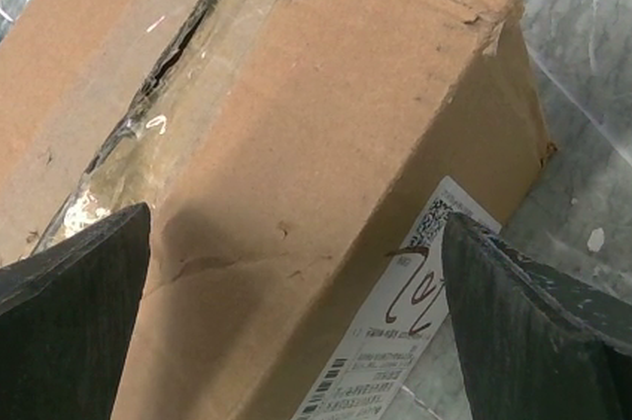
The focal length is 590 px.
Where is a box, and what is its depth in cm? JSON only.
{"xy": [301, 84], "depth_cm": 14.7}
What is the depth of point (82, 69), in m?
0.18
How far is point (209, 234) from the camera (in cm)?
14.6
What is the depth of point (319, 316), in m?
0.13
